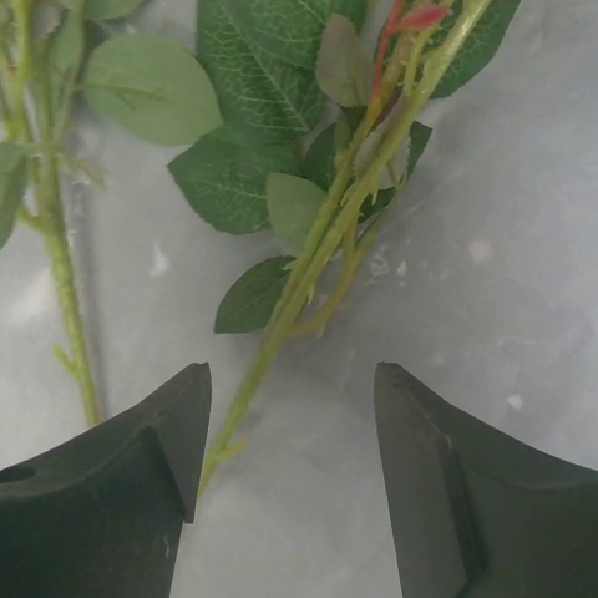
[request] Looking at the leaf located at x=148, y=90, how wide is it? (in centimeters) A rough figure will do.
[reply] Around 4 centimeters across.
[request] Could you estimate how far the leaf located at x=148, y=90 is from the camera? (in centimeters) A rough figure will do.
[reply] It's 16 centimeters away.
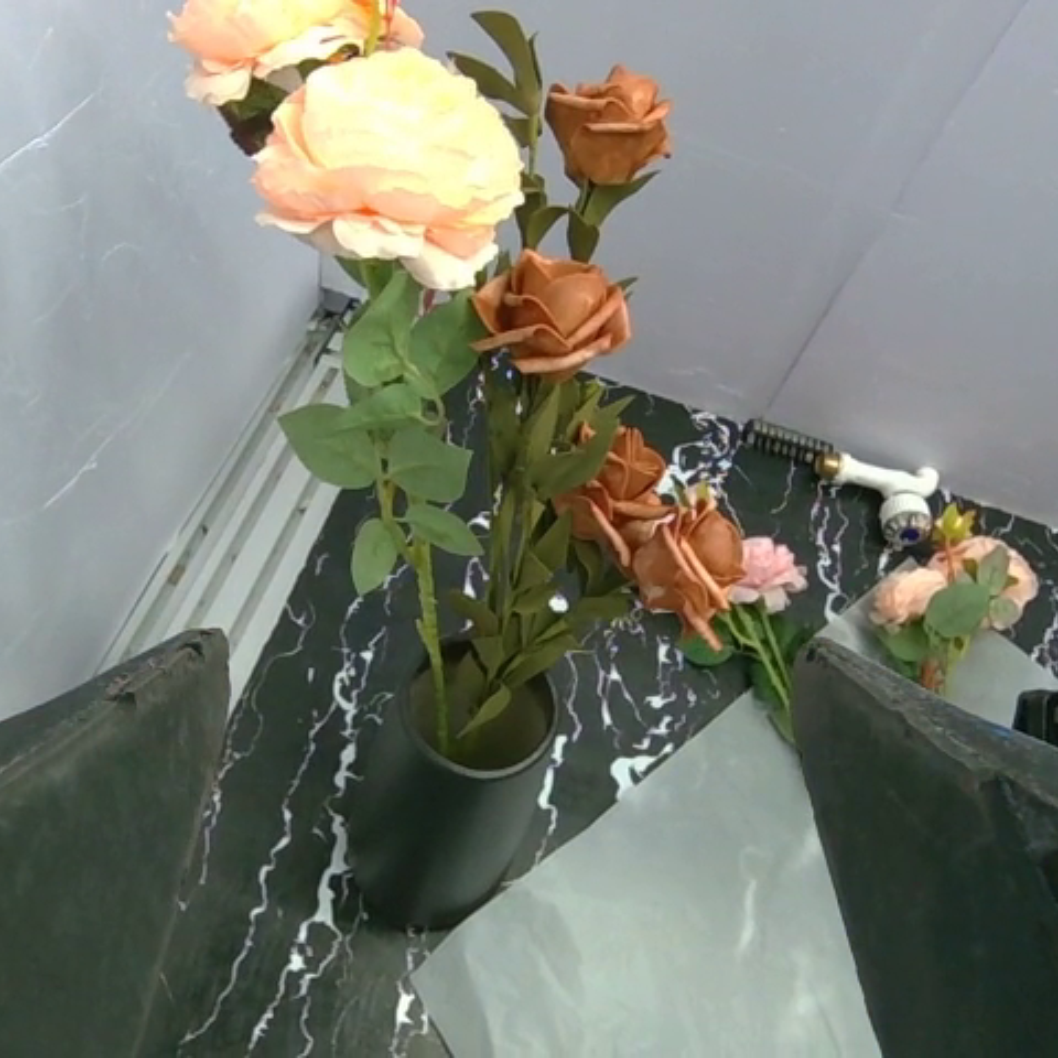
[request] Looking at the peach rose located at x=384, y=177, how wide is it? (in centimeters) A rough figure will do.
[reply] Around 7 centimeters across.
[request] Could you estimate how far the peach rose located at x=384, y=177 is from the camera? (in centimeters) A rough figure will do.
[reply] It's 27 centimeters away.
